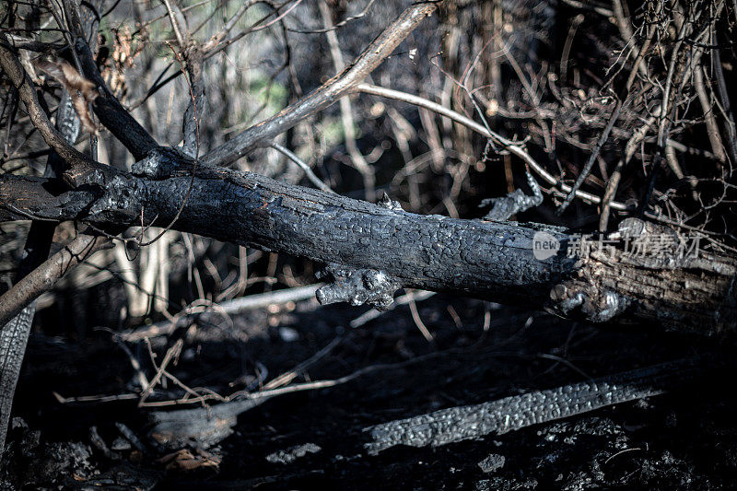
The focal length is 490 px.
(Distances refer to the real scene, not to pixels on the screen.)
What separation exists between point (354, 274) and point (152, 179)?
41.7 inches

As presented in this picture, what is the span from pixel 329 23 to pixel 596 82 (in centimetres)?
339

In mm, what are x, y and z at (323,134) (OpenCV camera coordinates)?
(-606, -1511, 6594)

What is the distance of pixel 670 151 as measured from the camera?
288 centimetres

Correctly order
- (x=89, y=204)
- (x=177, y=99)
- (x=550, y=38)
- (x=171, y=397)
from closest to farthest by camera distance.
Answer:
(x=89, y=204)
(x=171, y=397)
(x=550, y=38)
(x=177, y=99)

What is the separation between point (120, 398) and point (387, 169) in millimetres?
4996

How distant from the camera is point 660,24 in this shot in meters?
2.31

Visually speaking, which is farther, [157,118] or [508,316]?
[157,118]

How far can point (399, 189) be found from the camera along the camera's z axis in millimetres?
6789

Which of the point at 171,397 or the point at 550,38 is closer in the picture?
the point at 171,397

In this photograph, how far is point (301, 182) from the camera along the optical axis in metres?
6.77

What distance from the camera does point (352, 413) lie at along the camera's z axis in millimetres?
3145

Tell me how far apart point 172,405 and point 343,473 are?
1470 millimetres

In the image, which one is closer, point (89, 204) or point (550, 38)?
point (89, 204)

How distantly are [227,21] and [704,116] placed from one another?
2.71 meters

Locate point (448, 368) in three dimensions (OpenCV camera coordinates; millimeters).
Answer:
(579, 897, 3535)

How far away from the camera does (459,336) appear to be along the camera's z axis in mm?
4203

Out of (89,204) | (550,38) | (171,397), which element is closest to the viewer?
(89,204)

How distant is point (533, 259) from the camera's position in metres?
1.81

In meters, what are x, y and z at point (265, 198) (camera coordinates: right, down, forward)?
(-0.44, -0.20, 2.07)

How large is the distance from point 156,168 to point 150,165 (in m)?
0.03

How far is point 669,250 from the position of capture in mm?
1724

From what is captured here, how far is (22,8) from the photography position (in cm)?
334
